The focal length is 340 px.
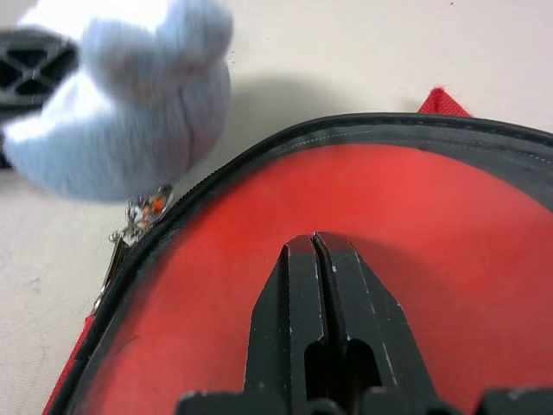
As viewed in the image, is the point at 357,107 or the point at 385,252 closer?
the point at 385,252

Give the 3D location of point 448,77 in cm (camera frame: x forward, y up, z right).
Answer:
(15.8, 6.1, 8.3)

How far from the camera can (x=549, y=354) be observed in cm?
8.3

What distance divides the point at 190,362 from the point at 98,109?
2.78 inches

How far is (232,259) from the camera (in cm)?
10.9

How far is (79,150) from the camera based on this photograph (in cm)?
8.9

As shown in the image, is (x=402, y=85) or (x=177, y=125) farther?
(x=402, y=85)

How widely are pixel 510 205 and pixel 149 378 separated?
12.0cm

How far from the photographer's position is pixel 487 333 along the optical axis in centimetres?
8.7

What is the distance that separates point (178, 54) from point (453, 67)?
0.143 meters

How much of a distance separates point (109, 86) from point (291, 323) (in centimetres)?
6.1

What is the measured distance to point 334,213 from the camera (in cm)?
11.1

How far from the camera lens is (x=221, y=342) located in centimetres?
9.6

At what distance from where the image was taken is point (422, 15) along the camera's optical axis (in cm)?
18.7

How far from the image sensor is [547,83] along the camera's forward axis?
5.68 inches

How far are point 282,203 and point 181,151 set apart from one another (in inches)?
1.54

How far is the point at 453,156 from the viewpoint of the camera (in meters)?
0.117

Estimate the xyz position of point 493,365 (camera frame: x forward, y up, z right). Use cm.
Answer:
(8.3, -3.9, 5.5)

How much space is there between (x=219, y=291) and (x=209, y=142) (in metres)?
0.045

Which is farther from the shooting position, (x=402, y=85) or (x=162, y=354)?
(x=402, y=85)

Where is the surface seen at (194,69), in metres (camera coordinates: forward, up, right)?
(0.077, 0.032, -0.018)
